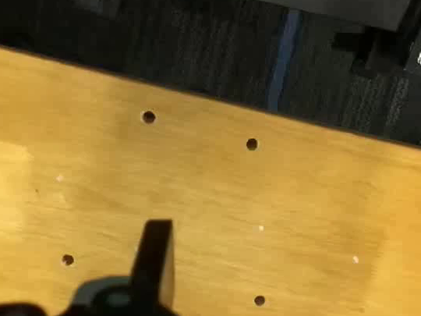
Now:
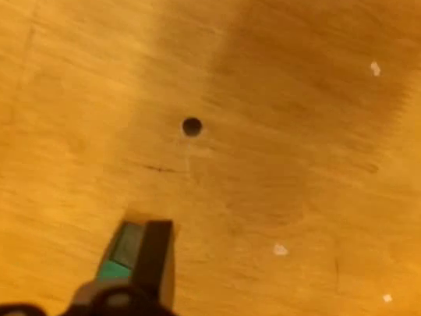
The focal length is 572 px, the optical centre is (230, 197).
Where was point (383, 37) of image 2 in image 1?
[357, 243]
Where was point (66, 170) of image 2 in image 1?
out of view
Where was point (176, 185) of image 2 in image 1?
out of view
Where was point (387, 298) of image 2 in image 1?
out of view
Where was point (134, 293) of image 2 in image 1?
on the gripper
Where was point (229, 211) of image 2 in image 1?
out of view
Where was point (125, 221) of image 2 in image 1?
out of view
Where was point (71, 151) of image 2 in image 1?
out of view
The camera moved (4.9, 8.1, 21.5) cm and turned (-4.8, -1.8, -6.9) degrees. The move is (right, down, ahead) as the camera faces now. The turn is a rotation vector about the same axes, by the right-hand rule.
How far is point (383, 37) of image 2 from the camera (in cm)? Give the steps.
Match in image 1: (357, 243)
Lens distortion: small
Without the rotation = (357, 243) rotated by (4.8, 1.8, 6.9) degrees = (372, 211)
Parallax in y = 211 - 37 = 174 px
Pixels from centre = 211 - 197 = 14 px
Depth = (focal length * move down - pixels from centre * move ahead) / parallax = (572 * 8.1 - 14 * 21.5) / 174 = (4633.2 - 301) / 174 = 4332.2 / 174 = 24.9 cm
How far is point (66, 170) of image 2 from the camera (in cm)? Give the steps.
Match in image 1: out of view, so can't triangulate
Estimated depth ~ 27.2 cm
